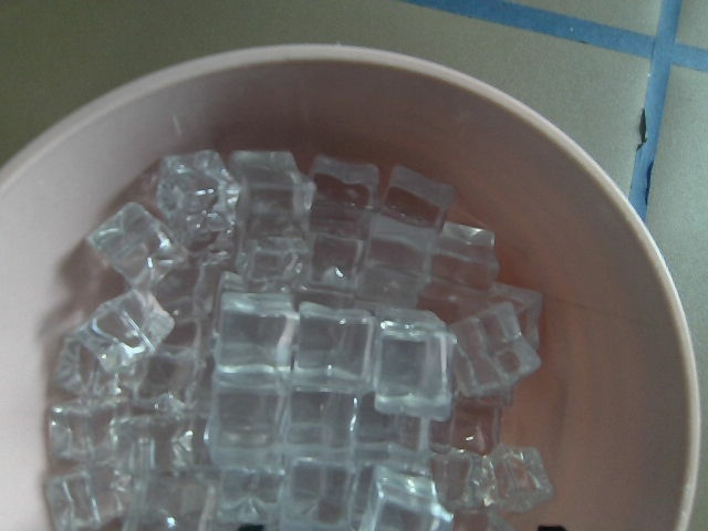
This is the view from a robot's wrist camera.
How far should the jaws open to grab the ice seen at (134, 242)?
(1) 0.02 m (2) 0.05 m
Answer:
1
